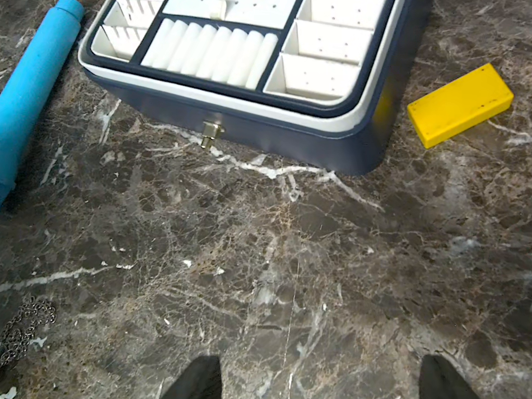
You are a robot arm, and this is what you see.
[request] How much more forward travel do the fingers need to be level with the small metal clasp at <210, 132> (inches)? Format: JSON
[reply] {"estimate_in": 6.6}
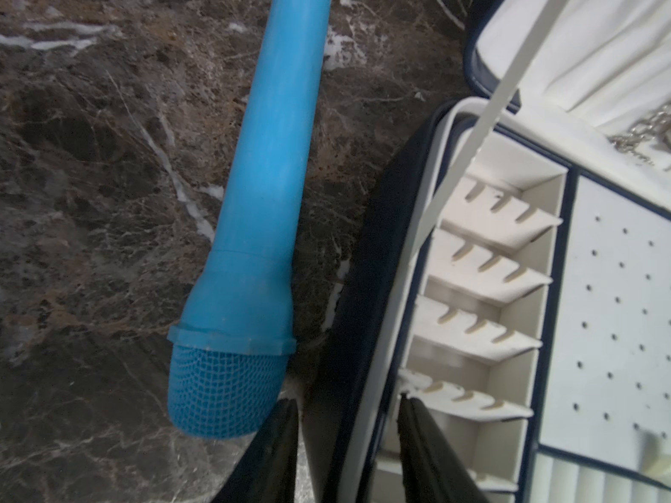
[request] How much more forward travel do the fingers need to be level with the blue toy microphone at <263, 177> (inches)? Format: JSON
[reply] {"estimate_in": 2.4}
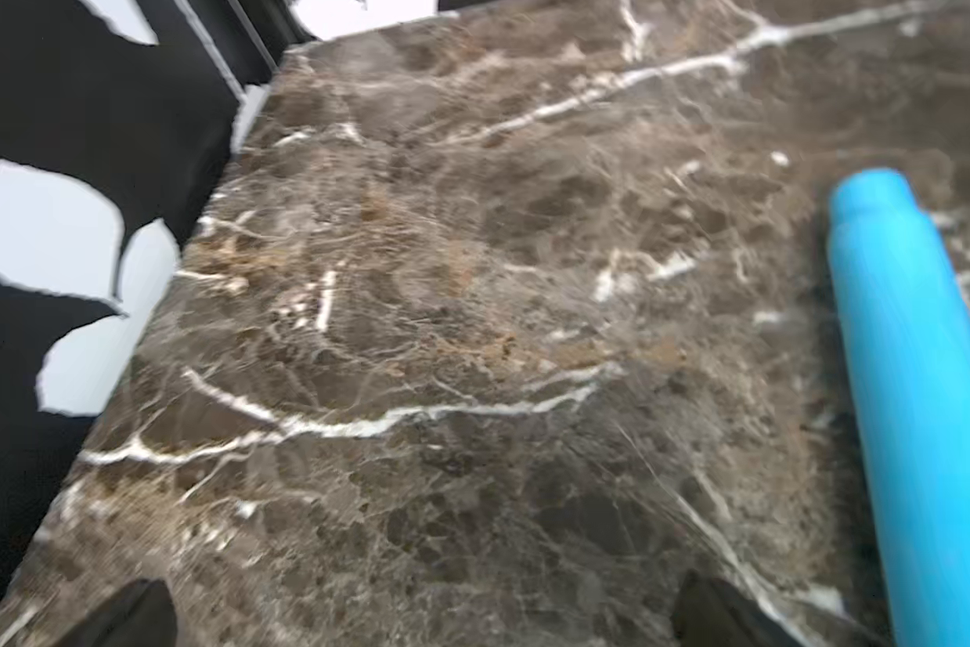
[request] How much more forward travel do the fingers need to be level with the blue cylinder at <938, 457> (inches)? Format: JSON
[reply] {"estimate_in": 1.7}
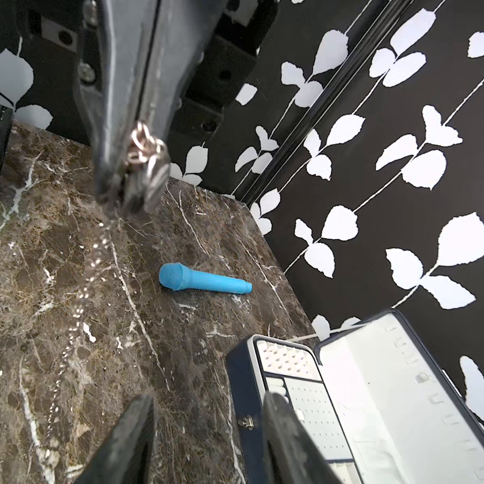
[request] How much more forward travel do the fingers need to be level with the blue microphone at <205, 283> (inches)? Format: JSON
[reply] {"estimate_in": 15.1}
